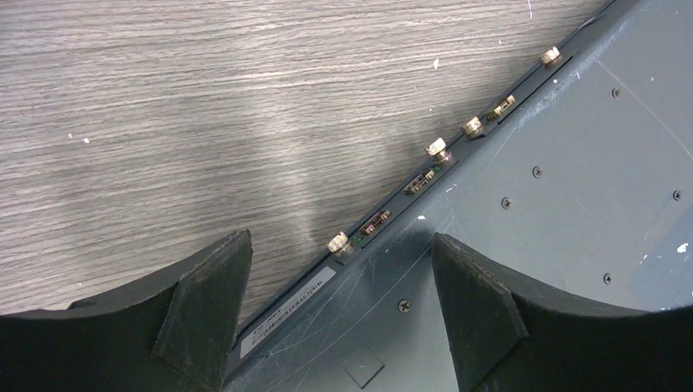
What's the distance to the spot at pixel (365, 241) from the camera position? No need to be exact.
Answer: It's about 6 inches away.
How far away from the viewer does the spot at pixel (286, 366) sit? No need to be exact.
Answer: The camera is 5 inches from the spot at pixel (286, 366).
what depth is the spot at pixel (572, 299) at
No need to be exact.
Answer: The camera is 3 inches from the spot at pixel (572, 299).
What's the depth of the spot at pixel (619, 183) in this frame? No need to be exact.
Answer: Its depth is about 7 inches.
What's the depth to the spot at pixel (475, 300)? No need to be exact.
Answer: I'd estimate 4 inches.
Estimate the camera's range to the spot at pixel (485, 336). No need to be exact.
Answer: It's roughly 4 inches from the lens.
